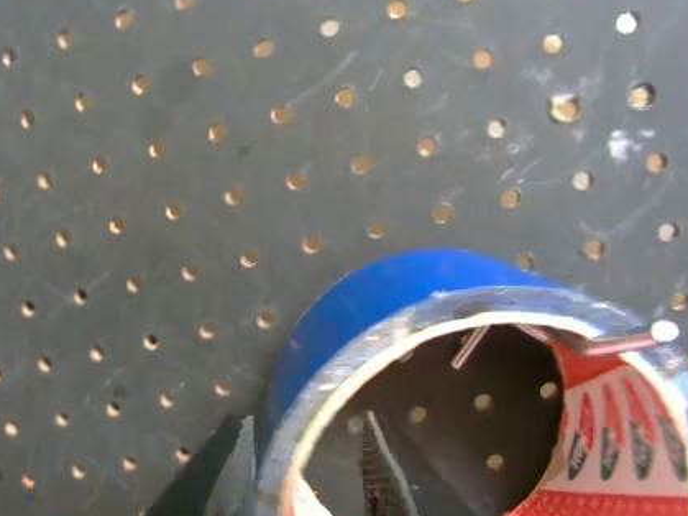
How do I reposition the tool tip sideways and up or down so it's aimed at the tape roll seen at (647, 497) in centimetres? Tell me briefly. Translate 6.9 cm to the right and 2.1 cm down.
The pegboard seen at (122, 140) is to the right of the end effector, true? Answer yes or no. no
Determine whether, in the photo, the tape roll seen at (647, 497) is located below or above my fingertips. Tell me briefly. The tape roll seen at (647, 497) appears below the fingertips in the photo.
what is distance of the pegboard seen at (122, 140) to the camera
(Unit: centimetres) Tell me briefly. Roughly 16.0 cm.
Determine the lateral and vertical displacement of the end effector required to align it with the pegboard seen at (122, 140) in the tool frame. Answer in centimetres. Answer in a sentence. The gripper should go 5.7 cm to the left and 2.8 cm up.
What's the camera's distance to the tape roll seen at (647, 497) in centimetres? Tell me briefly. I'd estimate 10.9 cm.
